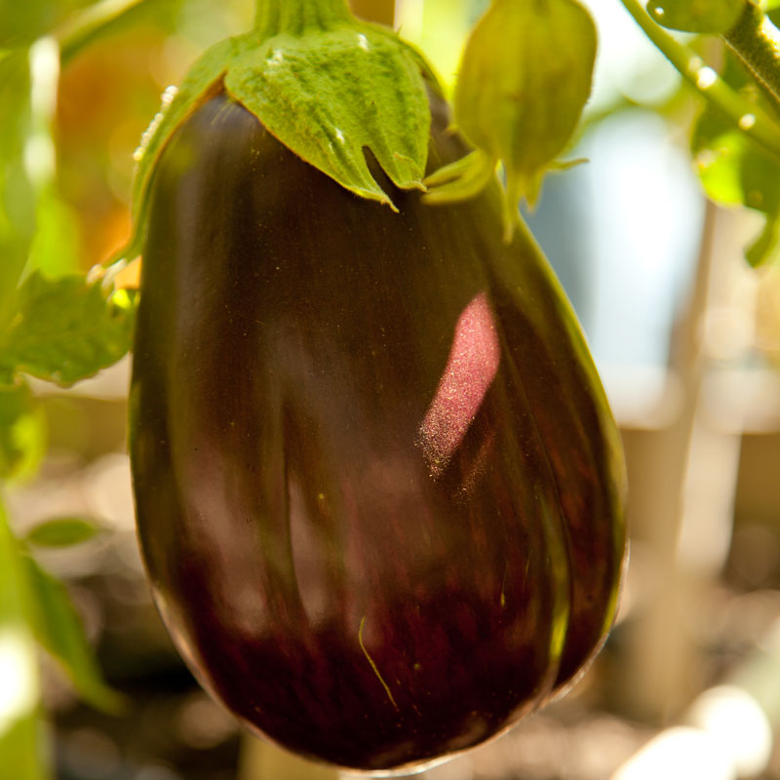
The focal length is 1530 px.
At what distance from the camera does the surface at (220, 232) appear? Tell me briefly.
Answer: Its depth is about 331 millimetres.
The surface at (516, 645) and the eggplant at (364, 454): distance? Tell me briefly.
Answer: I get 54 millimetres.
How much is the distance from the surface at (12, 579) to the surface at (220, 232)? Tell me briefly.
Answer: 103 millimetres or so.
